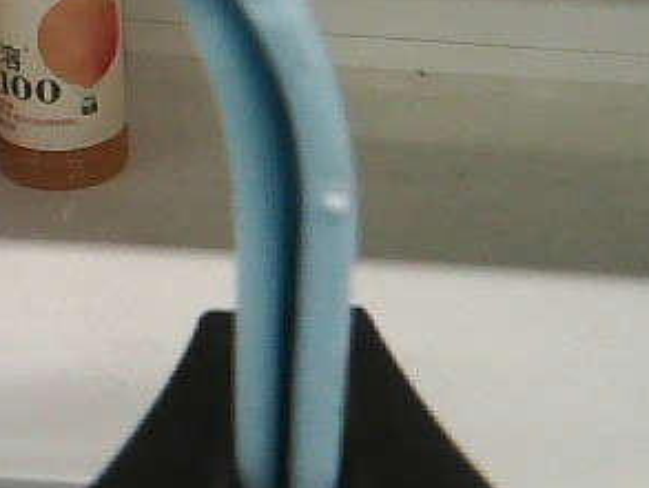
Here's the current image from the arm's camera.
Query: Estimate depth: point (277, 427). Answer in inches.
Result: 4.0 in.
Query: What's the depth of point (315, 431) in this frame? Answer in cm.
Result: 9.3 cm.
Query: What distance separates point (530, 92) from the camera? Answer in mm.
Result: 642 mm.
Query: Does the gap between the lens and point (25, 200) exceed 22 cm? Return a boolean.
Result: True
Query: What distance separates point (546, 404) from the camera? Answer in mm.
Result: 426 mm.
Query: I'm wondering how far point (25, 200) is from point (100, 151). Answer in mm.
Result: 41 mm.
